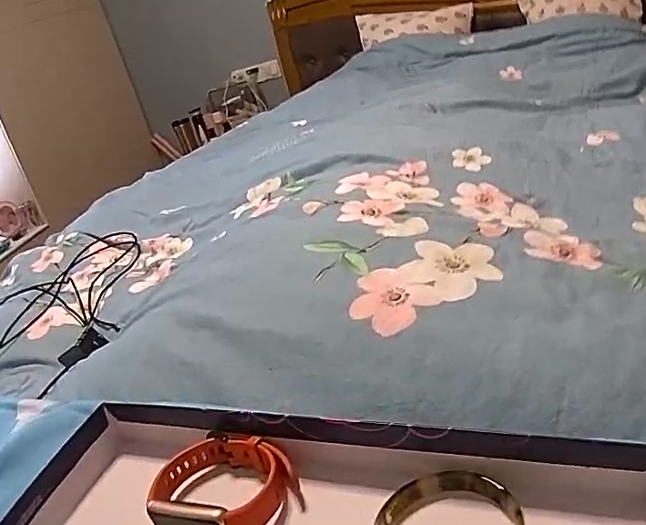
* **camera depth of point [99, 437]:** 300 millimeters
* **lens-to-point [197, 519] distance:** 214 millimeters
* **point [589, 176] distance to camera:** 761 millimeters
* **distance between point [567, 43] and point [589, 176]:** 1014 millimeters
